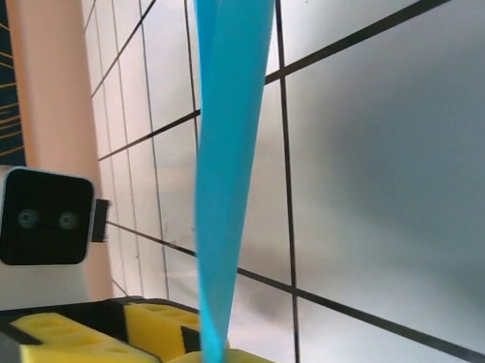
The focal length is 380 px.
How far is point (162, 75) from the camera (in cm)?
30.8
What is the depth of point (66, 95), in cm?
64.8
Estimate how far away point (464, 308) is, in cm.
10.9
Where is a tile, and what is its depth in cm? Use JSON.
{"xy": [404, 159], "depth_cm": 12.0}
